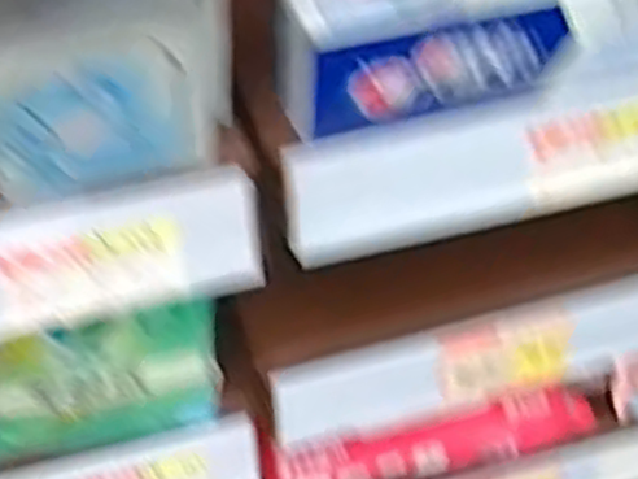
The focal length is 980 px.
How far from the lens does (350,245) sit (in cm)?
38.0

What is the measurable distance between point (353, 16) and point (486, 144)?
80mm

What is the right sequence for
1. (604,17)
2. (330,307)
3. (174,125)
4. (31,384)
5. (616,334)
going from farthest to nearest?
1. (616,334)
2. (330,307)
3. (31,384)
4. (604,17)
5. (174,125)

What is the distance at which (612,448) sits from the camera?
2.204 ft

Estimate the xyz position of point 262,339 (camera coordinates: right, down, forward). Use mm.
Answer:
(-28, 50, 483)

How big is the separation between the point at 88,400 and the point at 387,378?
0.490 feet

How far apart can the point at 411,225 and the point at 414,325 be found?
118 mm

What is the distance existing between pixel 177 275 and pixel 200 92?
0.226 feet

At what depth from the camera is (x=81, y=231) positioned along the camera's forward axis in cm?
34.0

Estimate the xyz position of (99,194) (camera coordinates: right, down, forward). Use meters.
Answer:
(-0.076, -0.016, 0.336)

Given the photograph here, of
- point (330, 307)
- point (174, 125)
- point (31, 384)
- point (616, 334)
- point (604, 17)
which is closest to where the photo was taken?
point (174, 125)

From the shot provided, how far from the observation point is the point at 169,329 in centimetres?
43.0

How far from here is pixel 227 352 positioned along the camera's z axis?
0.493 metres

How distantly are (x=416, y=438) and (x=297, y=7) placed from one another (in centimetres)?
32.8

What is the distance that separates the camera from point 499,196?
39.5 cm

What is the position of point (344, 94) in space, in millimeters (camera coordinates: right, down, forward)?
(9, -52, 350)

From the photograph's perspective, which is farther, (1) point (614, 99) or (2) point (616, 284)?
(2) point (616, 284)

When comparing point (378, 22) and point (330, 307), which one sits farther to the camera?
point (330, 307)

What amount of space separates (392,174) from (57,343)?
0.164m

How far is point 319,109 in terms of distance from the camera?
348mm

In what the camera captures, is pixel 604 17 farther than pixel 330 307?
No

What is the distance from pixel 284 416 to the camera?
478mm

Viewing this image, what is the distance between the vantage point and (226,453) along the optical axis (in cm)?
48.9
